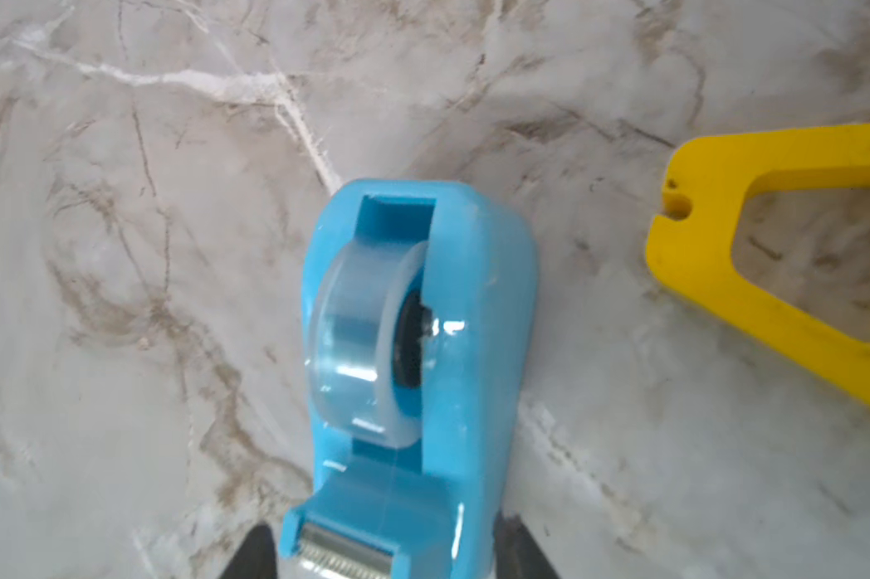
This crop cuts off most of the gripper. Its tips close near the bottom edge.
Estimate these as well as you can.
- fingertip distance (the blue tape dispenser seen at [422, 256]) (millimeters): 60
